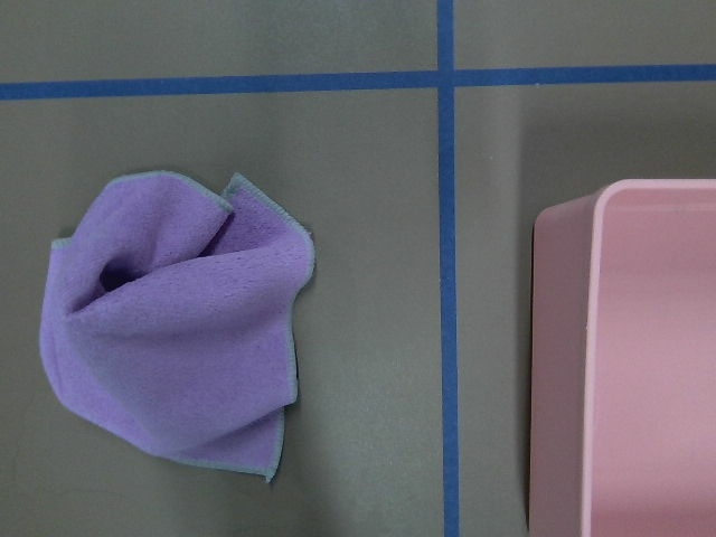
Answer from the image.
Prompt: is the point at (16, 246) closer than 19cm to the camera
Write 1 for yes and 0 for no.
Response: 0

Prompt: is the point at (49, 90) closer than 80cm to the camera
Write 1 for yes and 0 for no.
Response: 1

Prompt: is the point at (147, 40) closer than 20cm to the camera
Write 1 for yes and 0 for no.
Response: 0

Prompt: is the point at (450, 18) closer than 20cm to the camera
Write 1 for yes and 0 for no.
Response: 0

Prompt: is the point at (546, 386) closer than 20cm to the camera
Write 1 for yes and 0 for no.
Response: 0

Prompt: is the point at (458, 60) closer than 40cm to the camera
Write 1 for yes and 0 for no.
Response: 1

